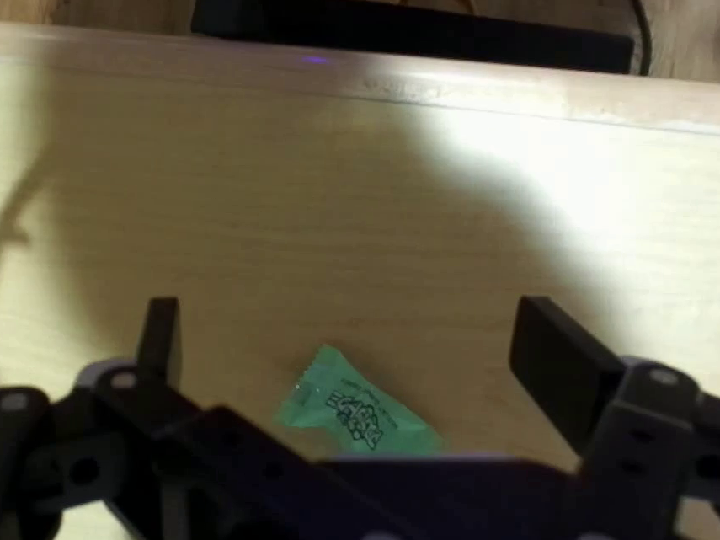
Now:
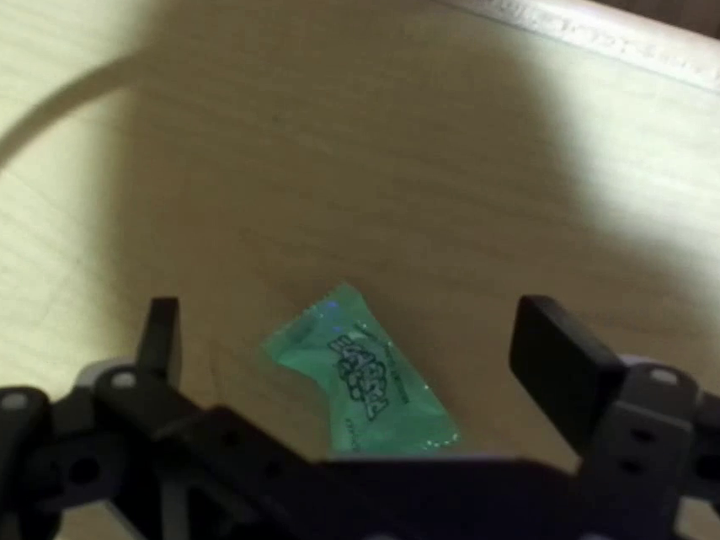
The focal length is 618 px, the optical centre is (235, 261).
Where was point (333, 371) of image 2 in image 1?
[335, 421]
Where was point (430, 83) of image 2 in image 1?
[348, 165]
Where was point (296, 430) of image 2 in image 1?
hidden
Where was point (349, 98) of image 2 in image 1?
[287, 192]
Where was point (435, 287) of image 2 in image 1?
[395, 328]
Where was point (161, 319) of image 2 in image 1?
on the gripper
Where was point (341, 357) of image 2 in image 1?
[338, 411]
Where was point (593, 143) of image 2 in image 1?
[485, 183]
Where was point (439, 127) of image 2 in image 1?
[364, 199]
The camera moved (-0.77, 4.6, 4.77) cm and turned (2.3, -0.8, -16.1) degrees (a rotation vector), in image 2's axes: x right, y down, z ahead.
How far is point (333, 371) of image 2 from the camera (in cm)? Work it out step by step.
Match in image 1: (335, 421)
Lens distortion: small
Without the rotation = (335, 421) rotated by (-2.3, 0.8, 16.1) degrees = (293, 471)
Shift in y = 471 - 371 = 100 px
Pixels from centre = 471 - 261 = 210 px
Depth = (focal length × move down - pixels from centre × move ahead) / shift = (618 × 4.6 - 210 × 4.77) / 100 = (2842.8 - 1001.7) / 100 = 1841.1 / 100 = 18.4 cm
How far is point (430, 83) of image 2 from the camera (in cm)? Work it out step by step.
Match in image 1: (348, 165)
Lens distortion: small
Without the rotation = (348, 165) rotated by (-2.3, 0.8, 16.1) degrees = (375, 226)
Shift in y = 226 - 83 = 143 px
Pixels from centre = 226 - 261 = -35 px
Depth = (focal length × move down - pixels from centre × move ahead) / shift = (618 × 4.6 - (-35) × 4.77) / 143 = (2842.8 - (-166.95)) / 143 = 3009.75 / 143 = 21.0 cm
